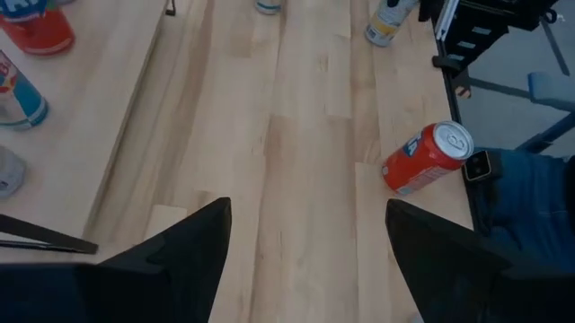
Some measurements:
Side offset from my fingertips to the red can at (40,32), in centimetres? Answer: 30.0 to the left
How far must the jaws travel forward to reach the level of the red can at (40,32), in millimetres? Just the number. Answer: 269
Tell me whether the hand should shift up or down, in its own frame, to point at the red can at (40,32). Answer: up
